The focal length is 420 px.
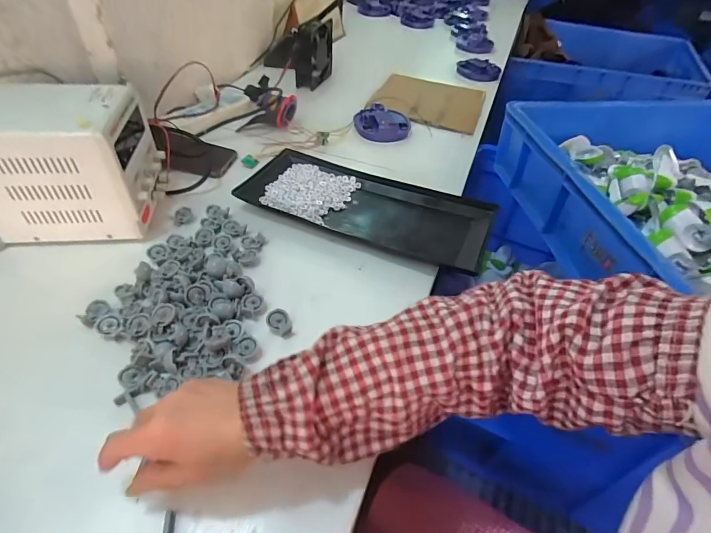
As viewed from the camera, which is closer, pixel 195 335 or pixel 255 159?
pixel 195 335

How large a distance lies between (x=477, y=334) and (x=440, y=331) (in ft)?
0.087

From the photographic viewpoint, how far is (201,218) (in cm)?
56.6

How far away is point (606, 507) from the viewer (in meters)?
0.618

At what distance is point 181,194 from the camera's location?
0.604m

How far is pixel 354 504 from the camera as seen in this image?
1.113 feet

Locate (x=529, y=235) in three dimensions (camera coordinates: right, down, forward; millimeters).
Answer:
(368, -65, 880)

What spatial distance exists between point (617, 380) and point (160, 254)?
48.0cm

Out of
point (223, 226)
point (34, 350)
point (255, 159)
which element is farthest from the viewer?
point (255, 159)

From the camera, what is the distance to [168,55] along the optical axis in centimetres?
74.4

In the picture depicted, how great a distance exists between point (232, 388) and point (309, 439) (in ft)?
0.254

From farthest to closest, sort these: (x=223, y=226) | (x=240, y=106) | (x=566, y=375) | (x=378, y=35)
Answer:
(x=378, y=35) > (x=240, y=106) > (x=223, y=226) > (x=566, y=375)

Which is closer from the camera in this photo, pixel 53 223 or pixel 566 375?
pixel 566 375

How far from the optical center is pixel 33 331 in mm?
438

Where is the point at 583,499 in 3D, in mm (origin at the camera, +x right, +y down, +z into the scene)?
(345, 353, 629)

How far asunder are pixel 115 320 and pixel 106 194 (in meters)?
0.151

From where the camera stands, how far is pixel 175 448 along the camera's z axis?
0.927 feet

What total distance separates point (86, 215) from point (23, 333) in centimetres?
14.7

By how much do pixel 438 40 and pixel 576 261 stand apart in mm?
969

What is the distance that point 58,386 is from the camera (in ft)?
1.283

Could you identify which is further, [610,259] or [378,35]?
[378,35]

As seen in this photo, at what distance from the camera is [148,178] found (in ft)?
1.728

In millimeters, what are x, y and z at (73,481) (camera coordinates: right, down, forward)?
(-229, 175, 339)
